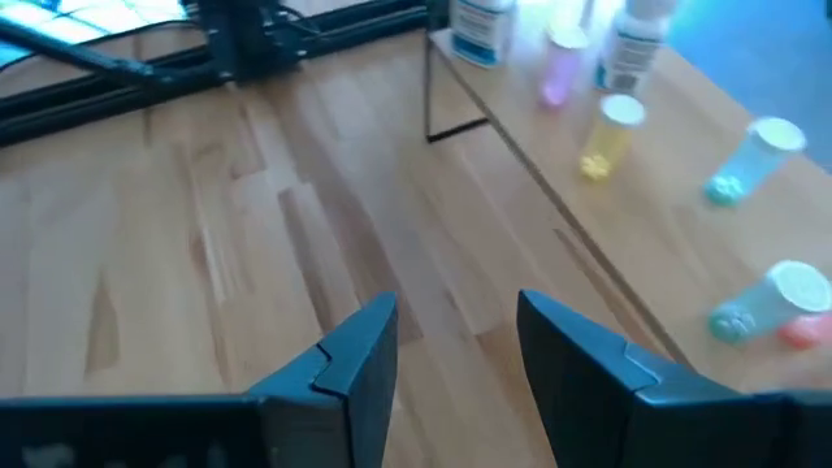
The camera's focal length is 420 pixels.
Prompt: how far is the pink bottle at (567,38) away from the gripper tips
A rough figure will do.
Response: Around 268mm

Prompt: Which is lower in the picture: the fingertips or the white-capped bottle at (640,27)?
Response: The fingertips

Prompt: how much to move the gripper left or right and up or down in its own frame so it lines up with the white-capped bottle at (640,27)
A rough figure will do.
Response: 151mm to the right, 91mm up

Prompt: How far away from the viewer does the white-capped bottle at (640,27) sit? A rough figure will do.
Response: Around 313mm

